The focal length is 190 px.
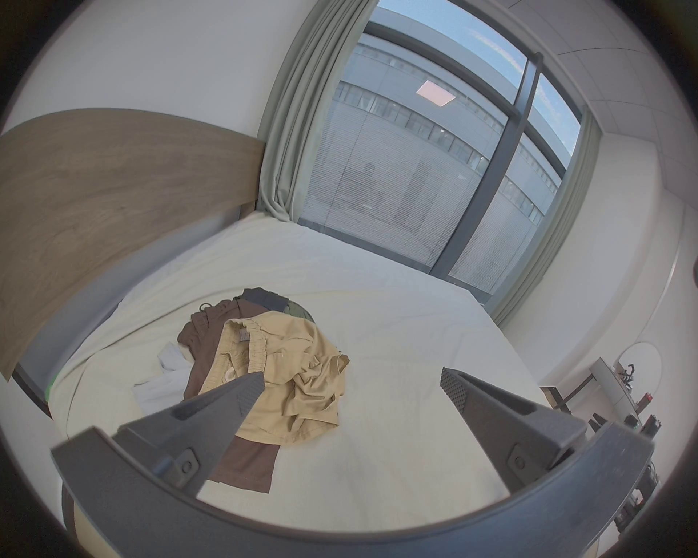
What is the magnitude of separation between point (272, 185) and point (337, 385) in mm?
1135

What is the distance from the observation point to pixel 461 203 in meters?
1.361

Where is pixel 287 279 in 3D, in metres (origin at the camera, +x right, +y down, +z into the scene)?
(-0.235, 0.002, 0.708)

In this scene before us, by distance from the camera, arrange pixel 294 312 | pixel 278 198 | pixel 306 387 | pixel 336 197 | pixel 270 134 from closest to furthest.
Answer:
pixel 306 387
pixel 294 312
pixel 270 134
pixel 278 198
pixel 336 197

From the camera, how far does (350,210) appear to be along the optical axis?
53.83 inches

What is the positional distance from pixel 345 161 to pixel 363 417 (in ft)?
4.585

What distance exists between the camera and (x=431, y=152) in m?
1.158

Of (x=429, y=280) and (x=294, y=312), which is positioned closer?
(x=294, y=312)

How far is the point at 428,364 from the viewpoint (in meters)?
0.614

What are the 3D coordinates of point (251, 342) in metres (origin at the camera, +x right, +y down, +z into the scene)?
(-0.167, 0.109, 0.294)

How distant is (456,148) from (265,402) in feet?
5.859

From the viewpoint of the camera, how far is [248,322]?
0.333 metres

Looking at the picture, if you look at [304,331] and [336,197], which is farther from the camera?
[336,197]

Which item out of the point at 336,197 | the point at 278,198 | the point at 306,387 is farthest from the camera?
the point at 336,197

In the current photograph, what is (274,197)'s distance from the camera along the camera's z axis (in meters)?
1.115

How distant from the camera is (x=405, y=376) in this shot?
0.538 m

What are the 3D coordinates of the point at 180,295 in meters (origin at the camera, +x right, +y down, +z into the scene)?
(-0.486, 0.047, 0.432)

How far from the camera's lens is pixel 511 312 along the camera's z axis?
1588 mm

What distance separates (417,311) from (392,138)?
1158mm

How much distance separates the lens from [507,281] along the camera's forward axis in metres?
1.488

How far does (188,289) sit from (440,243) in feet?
5.624

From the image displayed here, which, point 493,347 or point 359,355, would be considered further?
point 493,347

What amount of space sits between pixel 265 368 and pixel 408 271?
123.5cm
